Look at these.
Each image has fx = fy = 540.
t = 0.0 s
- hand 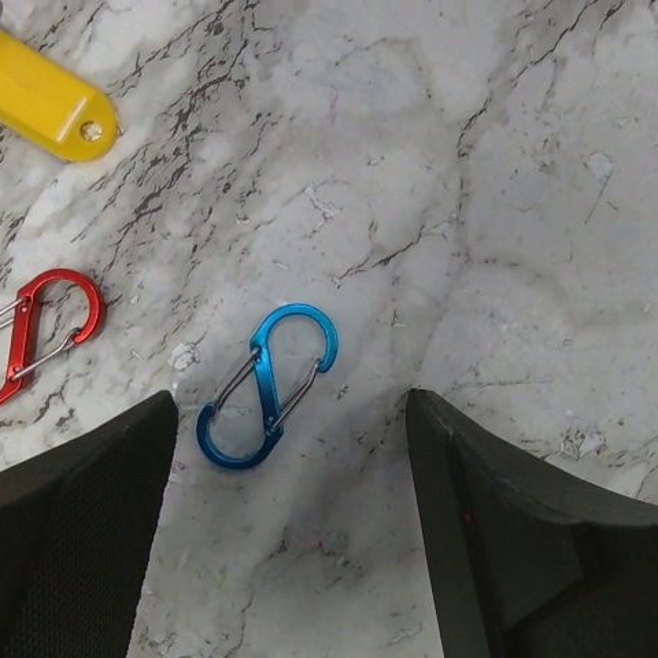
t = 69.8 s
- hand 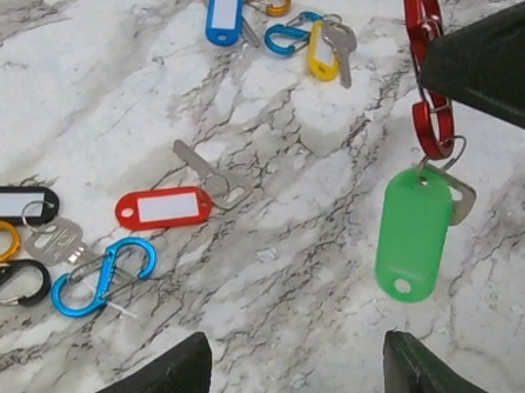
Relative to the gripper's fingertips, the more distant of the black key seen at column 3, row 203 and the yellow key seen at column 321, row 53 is the yellow key.
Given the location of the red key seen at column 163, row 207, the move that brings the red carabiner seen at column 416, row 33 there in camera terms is 0.11 m to the left, 0.03 m down and 0.14 m forward.
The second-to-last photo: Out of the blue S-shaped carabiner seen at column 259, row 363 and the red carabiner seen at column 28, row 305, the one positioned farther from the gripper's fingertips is the red carabiner.
